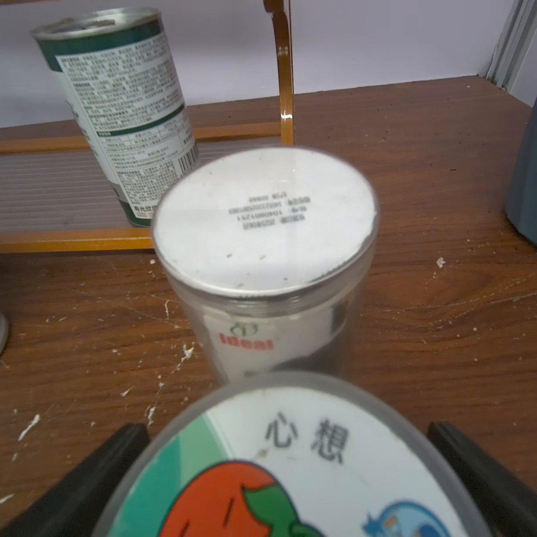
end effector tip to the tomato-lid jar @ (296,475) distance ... 0.029 m
